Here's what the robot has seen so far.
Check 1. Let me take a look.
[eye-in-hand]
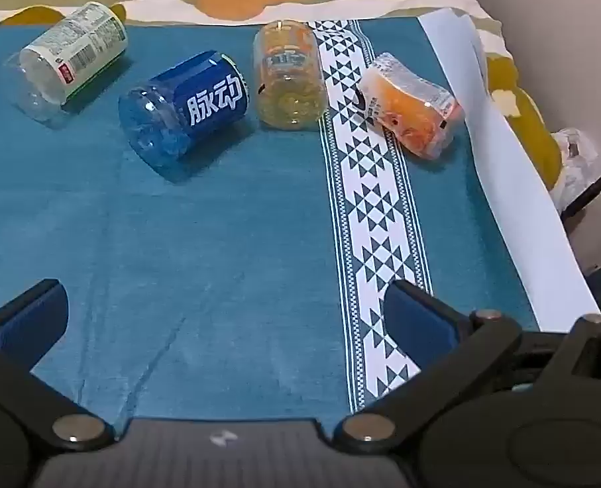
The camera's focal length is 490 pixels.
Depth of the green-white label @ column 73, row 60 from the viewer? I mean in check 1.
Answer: 13.8 inches
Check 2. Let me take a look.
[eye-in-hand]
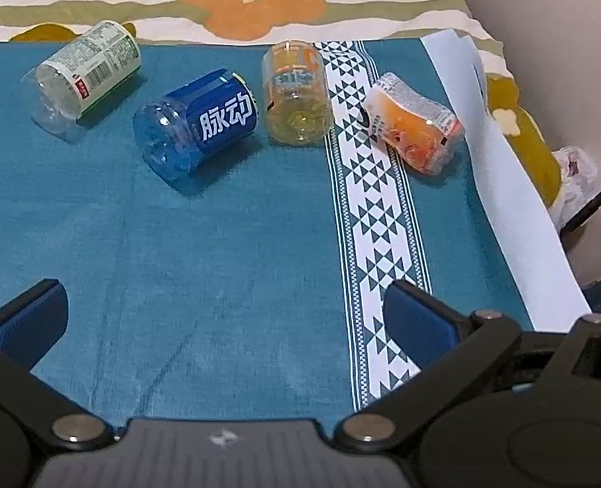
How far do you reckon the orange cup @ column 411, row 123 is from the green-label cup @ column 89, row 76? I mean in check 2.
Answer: 10.8 inches
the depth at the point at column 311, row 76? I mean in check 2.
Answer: 15.5 inches
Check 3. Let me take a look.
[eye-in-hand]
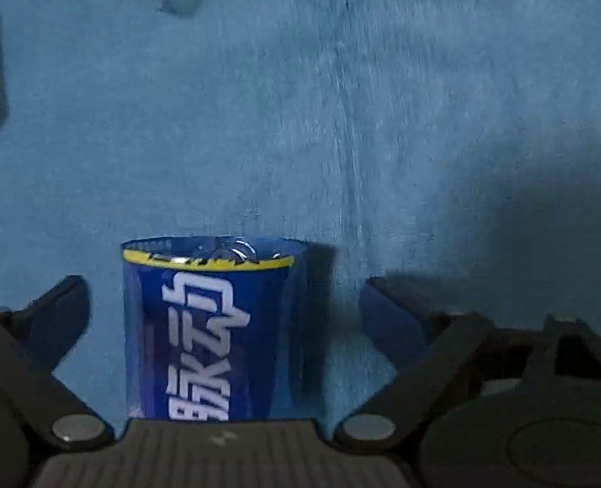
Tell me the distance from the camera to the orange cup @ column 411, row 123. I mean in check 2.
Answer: 15.5 inches
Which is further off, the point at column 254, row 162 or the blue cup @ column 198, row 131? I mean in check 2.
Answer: The point at column 254, row 162
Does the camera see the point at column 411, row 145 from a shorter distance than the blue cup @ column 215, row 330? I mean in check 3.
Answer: Nope
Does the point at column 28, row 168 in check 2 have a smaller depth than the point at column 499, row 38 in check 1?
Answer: Yep
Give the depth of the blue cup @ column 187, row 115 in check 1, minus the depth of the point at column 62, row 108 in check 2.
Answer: -2.1 inches
